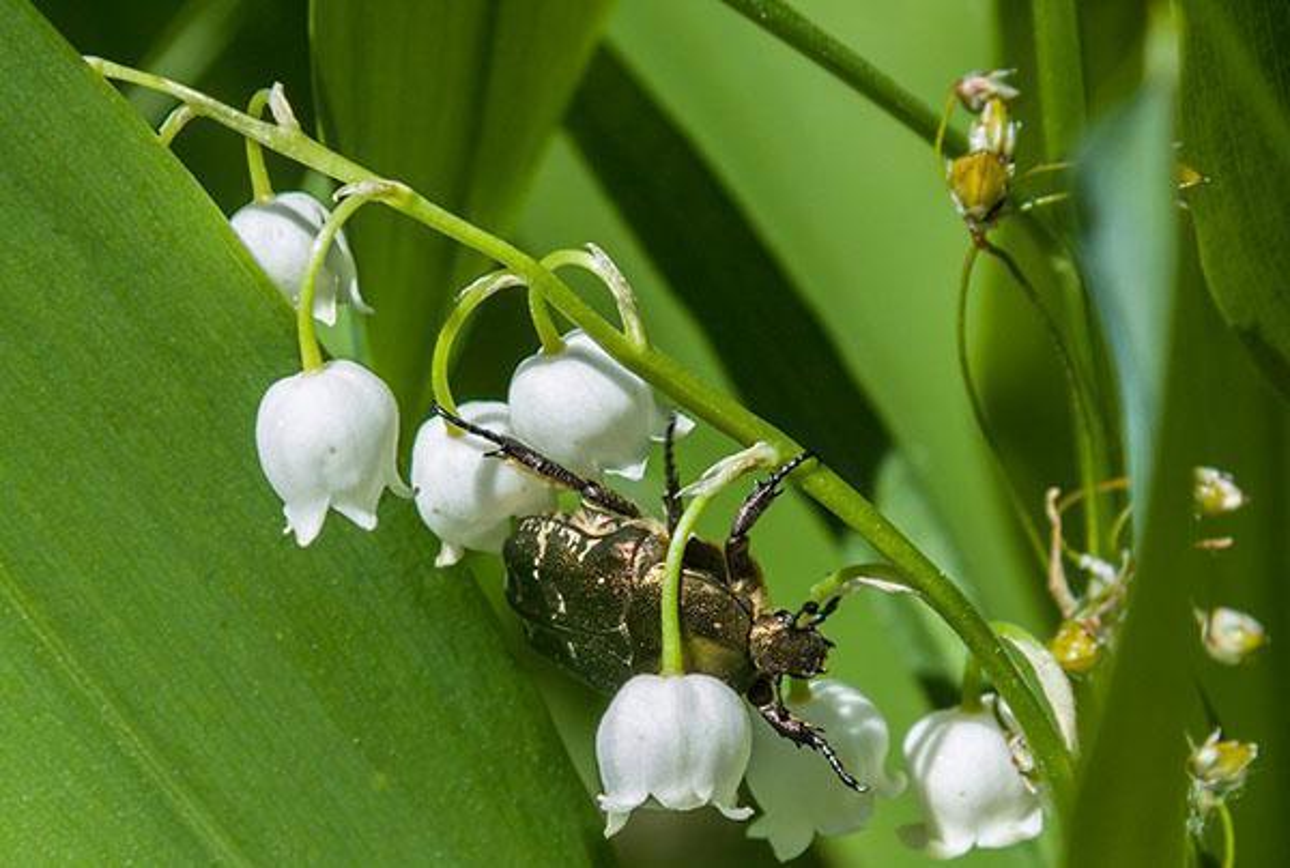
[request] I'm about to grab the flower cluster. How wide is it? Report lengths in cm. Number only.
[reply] 2.0
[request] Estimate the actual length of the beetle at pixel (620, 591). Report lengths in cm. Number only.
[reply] 3.0
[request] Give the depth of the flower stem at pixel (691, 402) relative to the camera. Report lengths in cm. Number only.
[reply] 14.6
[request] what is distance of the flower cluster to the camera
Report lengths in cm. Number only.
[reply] 15.1
